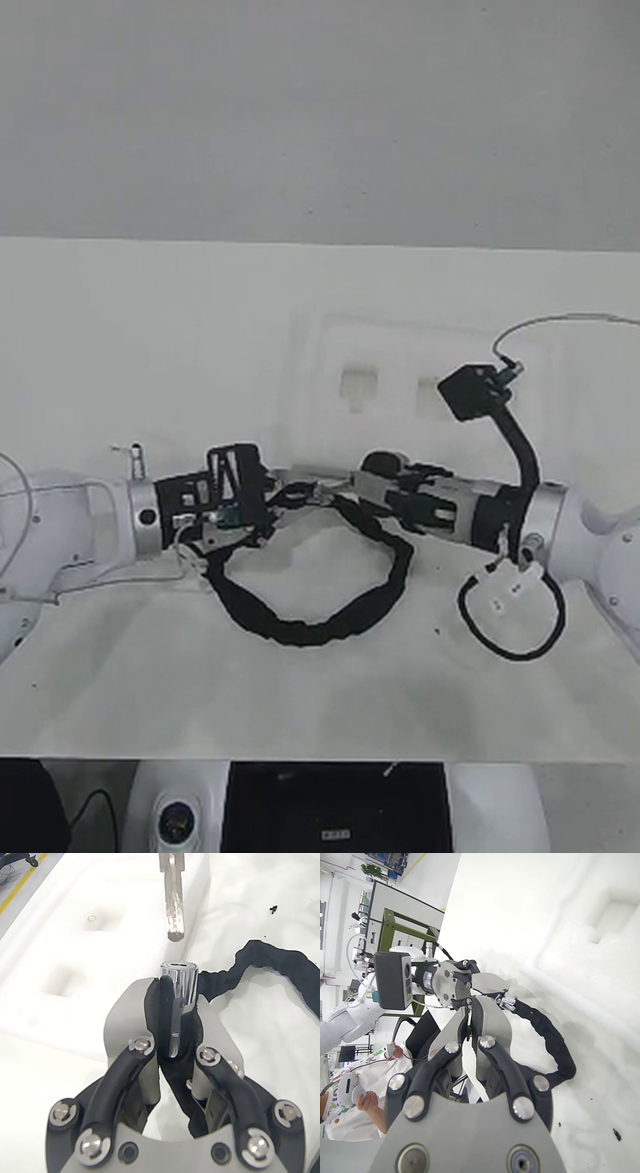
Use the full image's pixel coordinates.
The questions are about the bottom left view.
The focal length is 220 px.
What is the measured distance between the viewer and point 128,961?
21.7 centimetres

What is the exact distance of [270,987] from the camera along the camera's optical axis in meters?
0.20

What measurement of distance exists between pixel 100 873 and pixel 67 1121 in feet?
1.14

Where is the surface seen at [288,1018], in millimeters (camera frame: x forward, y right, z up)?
(184, 115, -6)

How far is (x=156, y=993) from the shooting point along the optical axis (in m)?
0.12

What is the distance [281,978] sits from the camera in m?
0.20

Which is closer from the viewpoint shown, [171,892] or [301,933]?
[171,892]

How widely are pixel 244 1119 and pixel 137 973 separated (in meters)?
0.16

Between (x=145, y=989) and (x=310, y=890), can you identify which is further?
(x=310, y=890)

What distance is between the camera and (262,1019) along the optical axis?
0.19 m

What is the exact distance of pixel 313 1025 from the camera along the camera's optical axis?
175 mm

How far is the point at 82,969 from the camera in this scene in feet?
0.76

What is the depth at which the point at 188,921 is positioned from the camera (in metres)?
0.25

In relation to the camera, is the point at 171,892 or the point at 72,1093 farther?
the point at 72,1093

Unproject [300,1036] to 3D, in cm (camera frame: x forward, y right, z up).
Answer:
(17.5, 11.9, -2.0)

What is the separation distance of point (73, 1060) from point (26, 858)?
262.2 cm

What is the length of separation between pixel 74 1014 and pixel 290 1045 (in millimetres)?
190

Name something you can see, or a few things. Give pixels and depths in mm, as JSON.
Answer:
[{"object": "chrome cylinder", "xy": [179, 979], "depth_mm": 108}, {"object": "silver key", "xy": [172, 898], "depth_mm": 91}]
